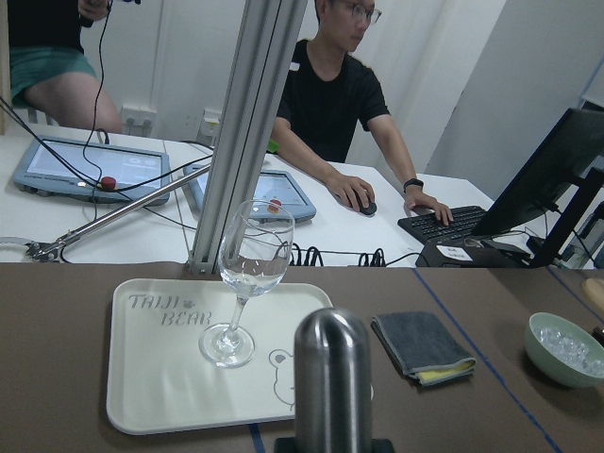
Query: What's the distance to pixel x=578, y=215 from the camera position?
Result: The camera is 1.053 metres from pixel x=578, y=215.
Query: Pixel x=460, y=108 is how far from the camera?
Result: Pixel x=460, y=108 sits about 2.253 metres away.
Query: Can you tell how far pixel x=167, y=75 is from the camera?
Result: Its depth is about 2.357 metres.
